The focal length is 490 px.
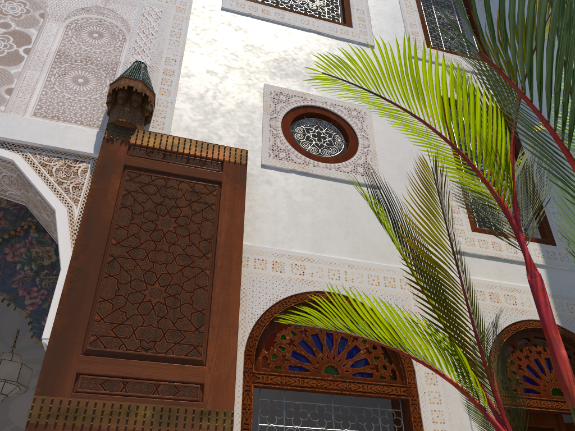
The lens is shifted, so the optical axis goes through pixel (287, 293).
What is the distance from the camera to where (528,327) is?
2095 mm

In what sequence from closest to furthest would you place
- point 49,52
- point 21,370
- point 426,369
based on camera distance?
1. point 426,369
2. point 49,52
3. point 21,370

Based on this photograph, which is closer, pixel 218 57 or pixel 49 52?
pixel 49 52

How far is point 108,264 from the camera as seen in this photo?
1.66m

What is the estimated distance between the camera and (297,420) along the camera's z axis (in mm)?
4041

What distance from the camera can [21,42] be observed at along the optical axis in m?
2.16

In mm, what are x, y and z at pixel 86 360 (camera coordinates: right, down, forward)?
(-606, 201, 1481)

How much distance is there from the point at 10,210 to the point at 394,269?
1.62m

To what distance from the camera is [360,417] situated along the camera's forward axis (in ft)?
13.8

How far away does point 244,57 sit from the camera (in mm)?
2518

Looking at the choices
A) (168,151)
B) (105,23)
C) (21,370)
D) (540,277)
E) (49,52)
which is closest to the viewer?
(540,277)

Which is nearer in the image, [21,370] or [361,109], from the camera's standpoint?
[361,109]

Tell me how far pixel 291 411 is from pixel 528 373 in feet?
7.79

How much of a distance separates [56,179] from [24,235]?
0.33 meters

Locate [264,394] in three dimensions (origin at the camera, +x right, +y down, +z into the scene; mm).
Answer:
(-189, 839, 4082)

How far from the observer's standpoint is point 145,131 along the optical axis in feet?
6.55

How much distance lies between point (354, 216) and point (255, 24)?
133 cm

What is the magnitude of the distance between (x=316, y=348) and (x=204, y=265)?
504mm

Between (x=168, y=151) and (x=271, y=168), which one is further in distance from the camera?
(x=271, y=168)

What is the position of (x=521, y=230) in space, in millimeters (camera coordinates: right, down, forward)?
(677, -180, 1420)

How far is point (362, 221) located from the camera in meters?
2.15

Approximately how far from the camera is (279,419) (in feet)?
13.1

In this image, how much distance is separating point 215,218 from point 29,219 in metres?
0.82
